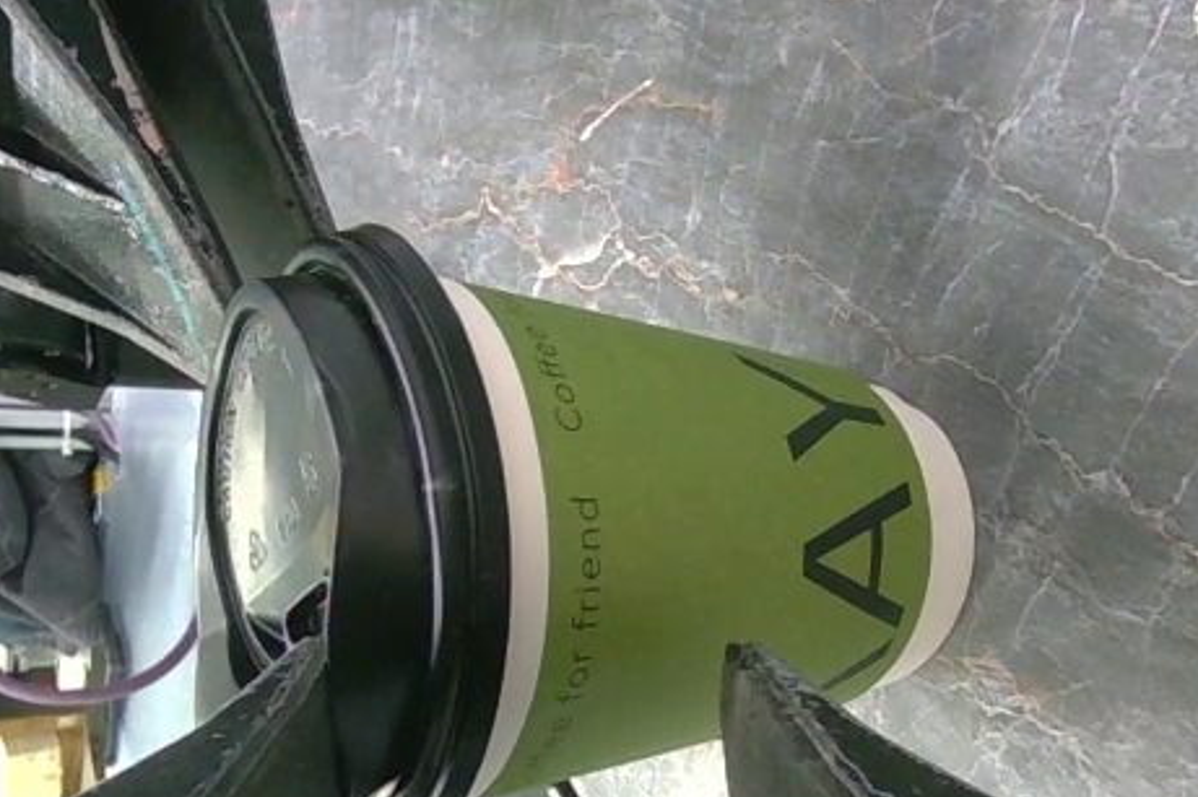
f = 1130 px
1. Any idea how wide the black-lidded green paper cup at (570,494) is? Report lengths in inches. Digits only.
2.8
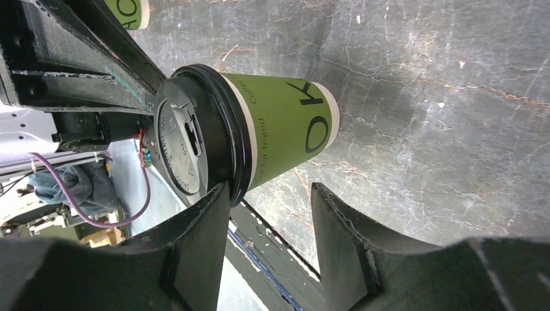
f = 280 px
2. Any idea how wide the cup at (245,124) is? Report lengths in inches. Digits only.
3.2
